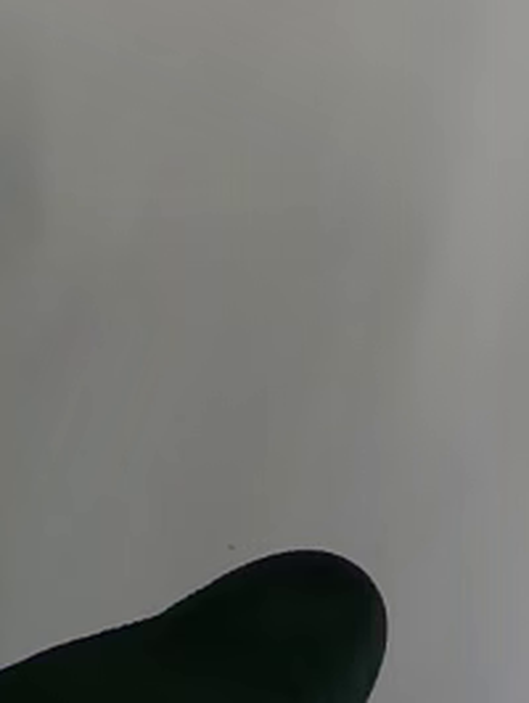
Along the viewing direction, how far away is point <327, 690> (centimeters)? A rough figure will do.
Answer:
9 centimeters, roughly.
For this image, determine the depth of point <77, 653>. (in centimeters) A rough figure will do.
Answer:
Its depth is about 10 centimeters.
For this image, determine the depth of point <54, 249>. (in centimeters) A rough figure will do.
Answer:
The depth is 14 centimeters.
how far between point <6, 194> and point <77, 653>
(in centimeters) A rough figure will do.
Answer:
Around 6 centimeters.
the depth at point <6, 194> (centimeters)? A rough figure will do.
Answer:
14 centimeters.
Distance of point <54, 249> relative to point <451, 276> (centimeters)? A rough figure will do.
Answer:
My estimate is 8 centimeters.
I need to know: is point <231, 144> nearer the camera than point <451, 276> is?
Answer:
Yes
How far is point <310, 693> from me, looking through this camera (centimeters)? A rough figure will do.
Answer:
It's 9 centimeters away.
